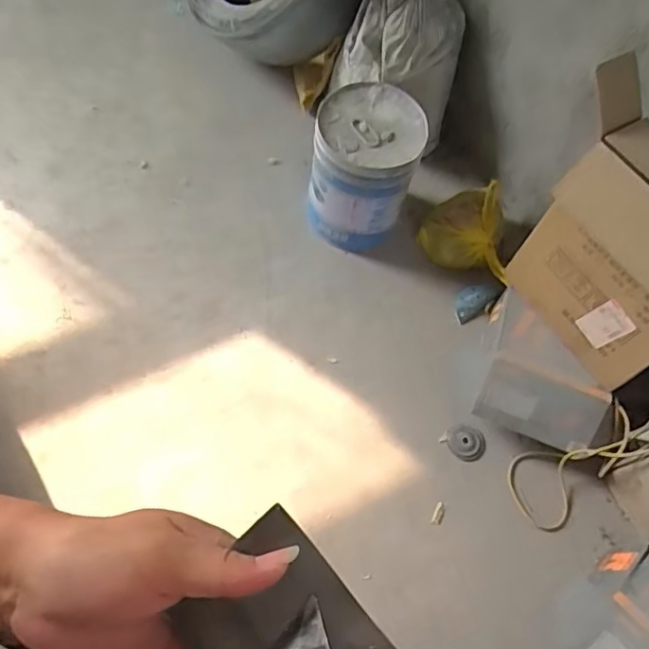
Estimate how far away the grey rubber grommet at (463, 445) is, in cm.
139.5
